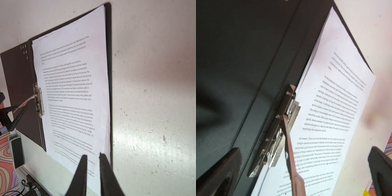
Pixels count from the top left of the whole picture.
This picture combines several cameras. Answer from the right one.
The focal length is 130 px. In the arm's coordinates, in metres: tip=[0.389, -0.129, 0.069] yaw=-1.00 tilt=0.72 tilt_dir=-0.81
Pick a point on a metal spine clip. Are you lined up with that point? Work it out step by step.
Metal spine clip: pixel (276, 139)
Spot straight below the gripper: (289, 145)
Gap right in the image: about 0.009 m, ignoring height (the point only appears left of the landing spot because of the viewpoint)
Gap up in the image: about -0.023 m, ignoring height (the point only appears above the landing spot because of the viewpoint)
Image right, in the arm's axes = (cos(yaw), sin(yaw)) = (cos(-1.00), sin(-1.00)) = (0.540, -0.841)
Image up, in the arm's axes = (-sin(yaw), cos(yaw)) = (0.841, 0.540)
Move = gap right * image right + gap up * image up = 0.009 * (0.540, -0.841) + (-0.023) * (0.841, 0.540) = (-0.014, -0.020) m
Goal = tip + move = (0.389, -0.129) + (-0.014, -0.020) = (0.375, -0.149) m
Length of the move = sqrt((-0.014)^2 + (-0.020)^2) = 0.024 m
Lined up (within 0.02 m)? 0.024 >= 0.02, so no
